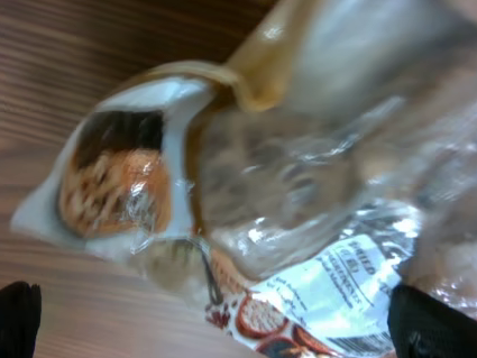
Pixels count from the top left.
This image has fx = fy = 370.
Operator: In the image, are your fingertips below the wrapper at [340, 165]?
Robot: yes
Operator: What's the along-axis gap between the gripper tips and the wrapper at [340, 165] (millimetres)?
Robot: 19
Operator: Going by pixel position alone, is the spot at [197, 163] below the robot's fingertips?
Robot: no
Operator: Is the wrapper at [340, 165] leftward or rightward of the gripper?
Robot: right
